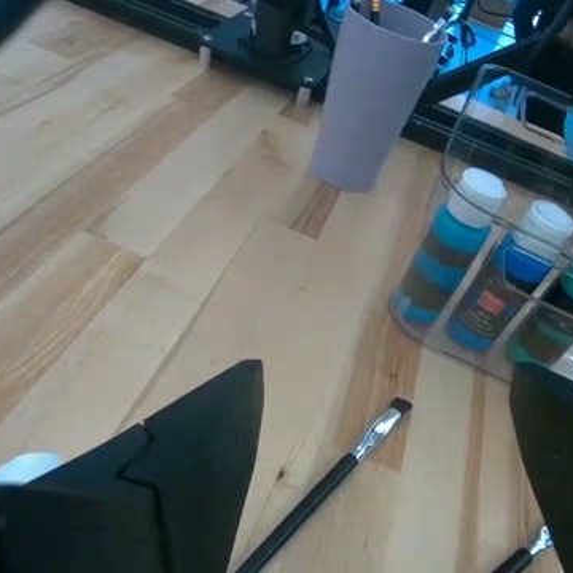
Measure the width of the white cap at (481, 185) from the image. (in cm) Leave out the unit.
2.5
Find the distance between the white cap at (481, 185) and the camera. (in cm) Leave out the unit.
27.9
